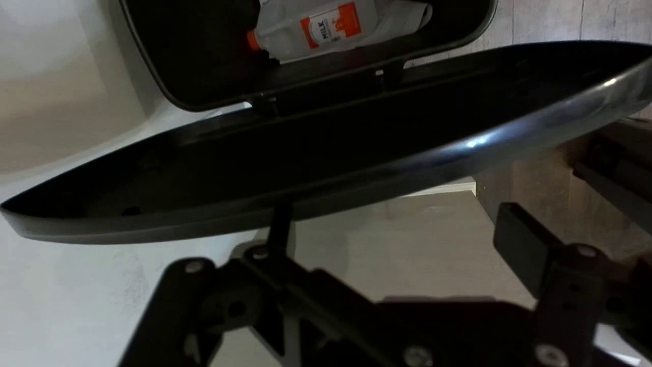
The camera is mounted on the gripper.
<question>What distance is the milk jug near (331, 28) from the camera at?</question>
<answer>70.1 cm or so.</answer>
<question>What is the depth value of the point at (180, 261)?</question>
<answer>Depth: 10.8 cm.</answer>
<question>What's the additional depth of the point at (45, 157) compared with the point at (200, 260)?</question>
<answer>The point at (45, 157) is 25.9 cm farther back.</answer>
<question>Given the point at (575, 238) and the point at (462, 58), return the one closer to the camera.</question>
<answer>The point at (462, 58), it seems.</answer>
<question>In this photo, does the point at (528, 171) lie less than 300 cm from the point the shot was taken from?</question>
<answer>Yep</answer>
